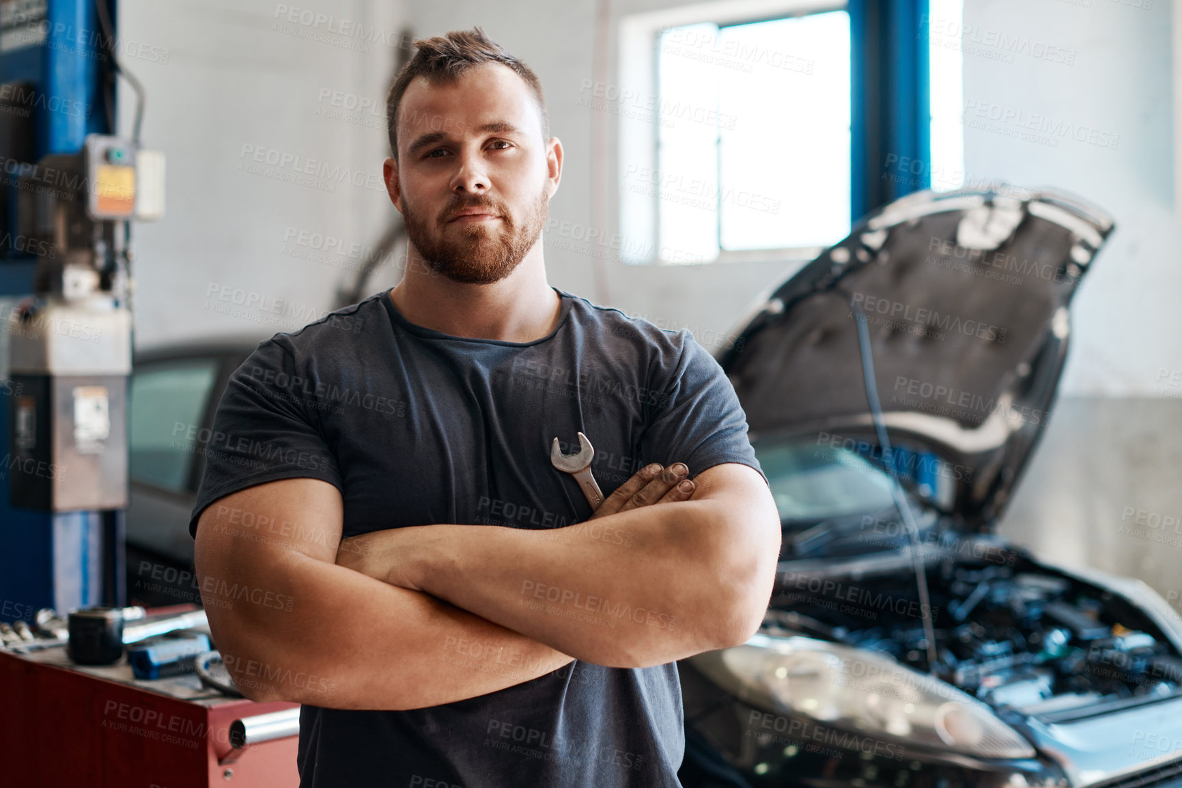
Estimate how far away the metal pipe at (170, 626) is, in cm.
188.8
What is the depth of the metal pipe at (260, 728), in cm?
146.7
